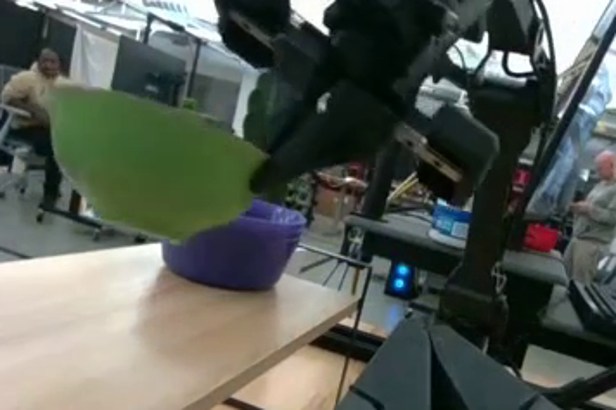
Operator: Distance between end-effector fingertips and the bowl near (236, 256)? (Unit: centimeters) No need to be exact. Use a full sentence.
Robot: The bowl near (236, 256) is located 35 cm from the end effector's fingertips.
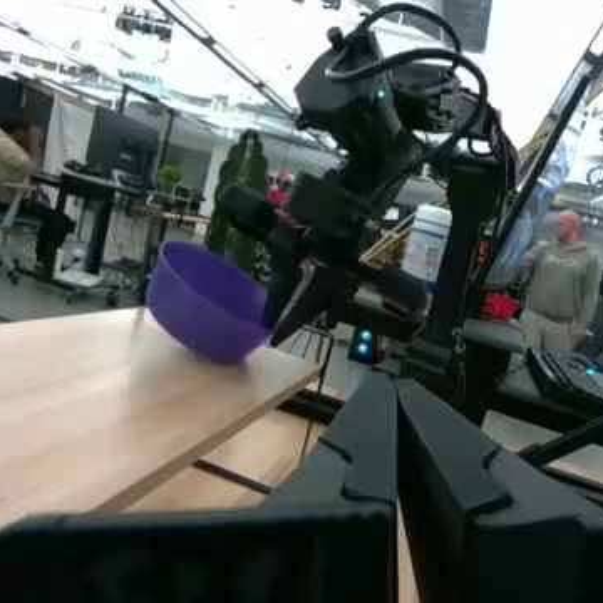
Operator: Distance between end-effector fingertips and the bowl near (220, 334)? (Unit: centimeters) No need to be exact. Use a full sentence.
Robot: The bowl is located 35 cm from the end effector's fingertips.
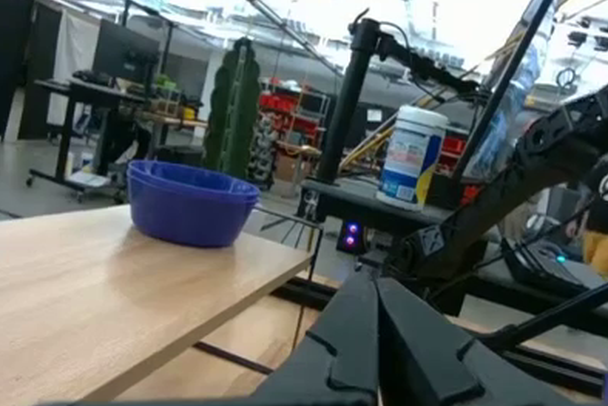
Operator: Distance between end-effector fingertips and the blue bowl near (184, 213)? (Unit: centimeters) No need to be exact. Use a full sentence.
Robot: The blue bowl near (184, 213) is located 35 cm from the end effector's fingertips.
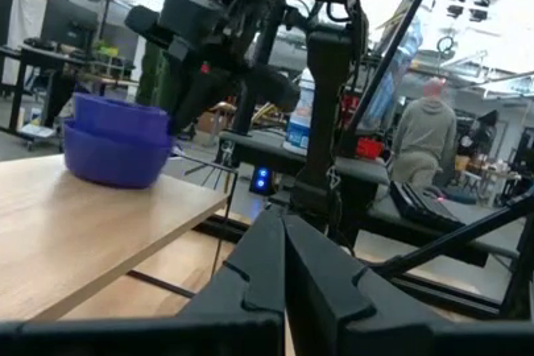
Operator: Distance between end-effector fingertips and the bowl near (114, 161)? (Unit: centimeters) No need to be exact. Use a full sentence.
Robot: The bowl near (114, 161) is located 35 cm from the end effector's fingertips.
